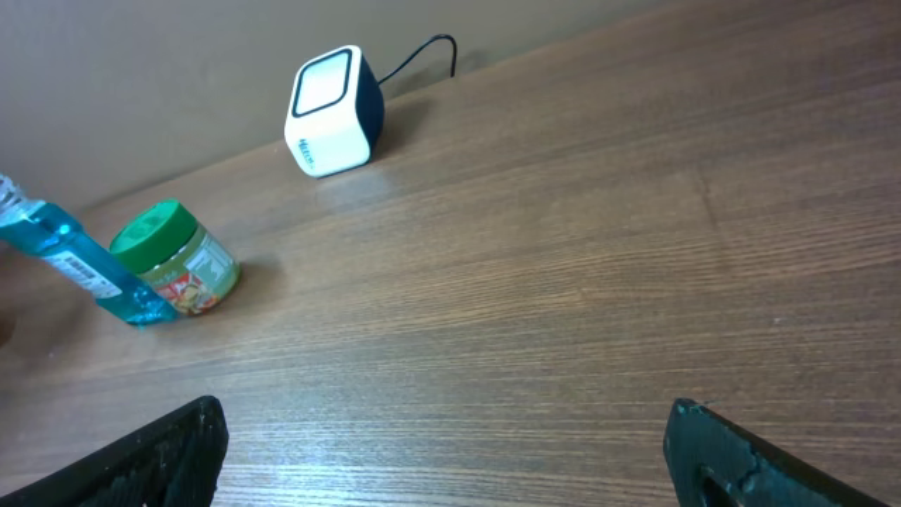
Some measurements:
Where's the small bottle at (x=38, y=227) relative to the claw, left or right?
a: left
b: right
a
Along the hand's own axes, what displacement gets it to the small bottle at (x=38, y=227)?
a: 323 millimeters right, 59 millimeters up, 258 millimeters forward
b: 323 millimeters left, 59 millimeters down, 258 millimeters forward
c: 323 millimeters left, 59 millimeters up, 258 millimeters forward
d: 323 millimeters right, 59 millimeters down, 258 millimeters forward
b
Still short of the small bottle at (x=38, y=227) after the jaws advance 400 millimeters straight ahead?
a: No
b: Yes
a
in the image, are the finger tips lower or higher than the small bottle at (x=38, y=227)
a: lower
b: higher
a
